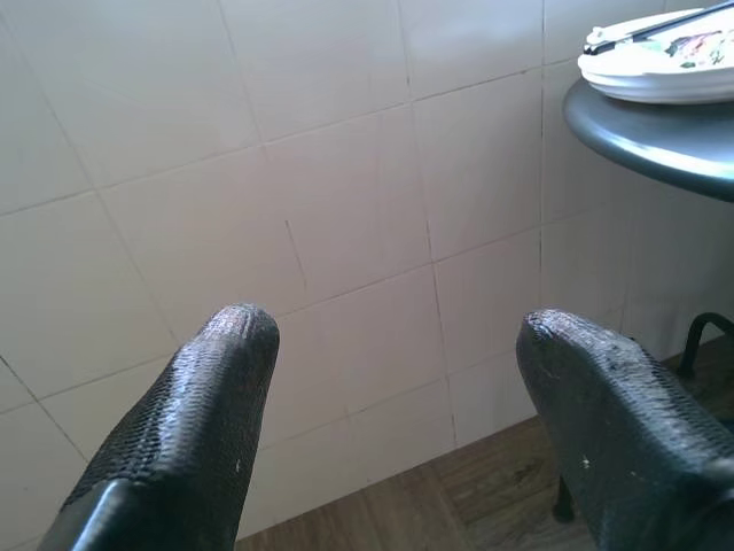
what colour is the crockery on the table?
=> White
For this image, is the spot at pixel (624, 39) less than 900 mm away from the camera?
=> yes
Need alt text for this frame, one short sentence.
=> Gripper fingers in front of a tiled wall, with the edge of a table at the upper right.
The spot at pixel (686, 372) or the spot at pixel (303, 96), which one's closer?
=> the spot at pixel (303, 96)
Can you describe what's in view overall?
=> Two dark, textured gripper fingers reach in from the bottom of the frame, with a tiled wall behind them. At the upper right, part of a rounded tabletop holds crockery with dark utensils resting on it. A wood-look floor shows along the bottom.
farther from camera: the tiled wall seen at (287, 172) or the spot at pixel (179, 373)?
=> the tiled wall seen at (287, 172)
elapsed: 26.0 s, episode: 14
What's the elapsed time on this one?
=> 26.0 s
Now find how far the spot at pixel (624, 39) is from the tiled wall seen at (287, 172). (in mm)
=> approximately 382 mm
